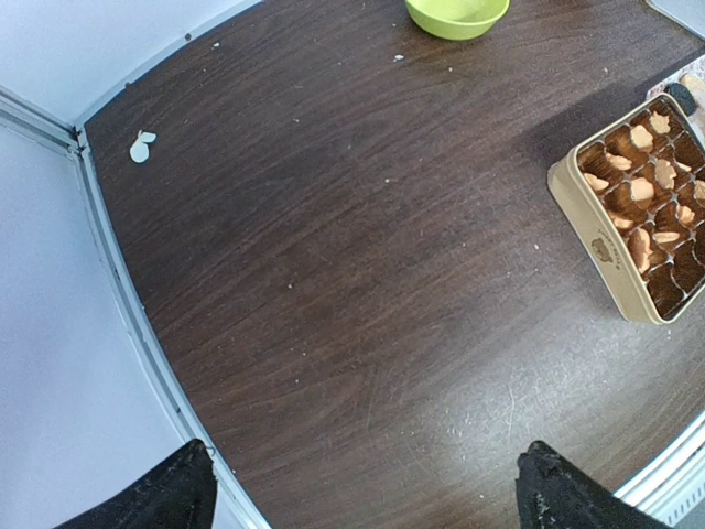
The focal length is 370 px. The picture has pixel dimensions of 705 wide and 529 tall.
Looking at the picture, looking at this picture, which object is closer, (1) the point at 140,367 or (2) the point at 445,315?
(2) the point at 445,315

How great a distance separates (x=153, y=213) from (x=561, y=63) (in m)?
0.478

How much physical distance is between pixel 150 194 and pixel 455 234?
315mm

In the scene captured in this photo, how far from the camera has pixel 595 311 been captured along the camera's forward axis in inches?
12.32

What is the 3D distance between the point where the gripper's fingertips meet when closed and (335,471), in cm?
26.0

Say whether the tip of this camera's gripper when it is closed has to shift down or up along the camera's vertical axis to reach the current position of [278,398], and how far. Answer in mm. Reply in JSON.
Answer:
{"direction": "down", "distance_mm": 60}

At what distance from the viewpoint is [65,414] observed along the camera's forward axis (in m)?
0.227

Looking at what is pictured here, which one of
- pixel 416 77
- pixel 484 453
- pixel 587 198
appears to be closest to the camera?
pixel 587 198

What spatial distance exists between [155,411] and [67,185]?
11.83 inches

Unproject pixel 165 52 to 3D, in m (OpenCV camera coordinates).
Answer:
(-0.248, -0.282, 0.365)

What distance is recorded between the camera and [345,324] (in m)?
0.326

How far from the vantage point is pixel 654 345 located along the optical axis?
0.306m

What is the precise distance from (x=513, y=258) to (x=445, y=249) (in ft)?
0.214

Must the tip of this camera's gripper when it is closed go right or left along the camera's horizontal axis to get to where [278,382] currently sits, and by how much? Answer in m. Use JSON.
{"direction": "left", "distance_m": 0.078}

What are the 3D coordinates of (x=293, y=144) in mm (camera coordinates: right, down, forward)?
(-67, -127, 341)

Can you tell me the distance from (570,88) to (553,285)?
222 millimetres

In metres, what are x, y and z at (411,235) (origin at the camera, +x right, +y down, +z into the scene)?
(0.044, -0.036, 0.328)

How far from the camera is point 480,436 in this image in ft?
1.021

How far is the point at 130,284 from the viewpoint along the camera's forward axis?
343mm

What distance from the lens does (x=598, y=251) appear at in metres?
0.300

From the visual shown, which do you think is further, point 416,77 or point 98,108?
point 98,108

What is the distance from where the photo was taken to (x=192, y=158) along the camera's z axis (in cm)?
34.7

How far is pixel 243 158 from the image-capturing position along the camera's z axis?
0.343 meters

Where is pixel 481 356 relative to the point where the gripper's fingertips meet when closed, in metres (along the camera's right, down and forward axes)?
(0.106, 0.019, 0.224)

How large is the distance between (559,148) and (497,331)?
0.642 ft

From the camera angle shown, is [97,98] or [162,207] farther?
[97,98]

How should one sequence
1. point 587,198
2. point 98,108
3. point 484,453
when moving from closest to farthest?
1. point 587,198
2. point 484,453
3. point 98,108
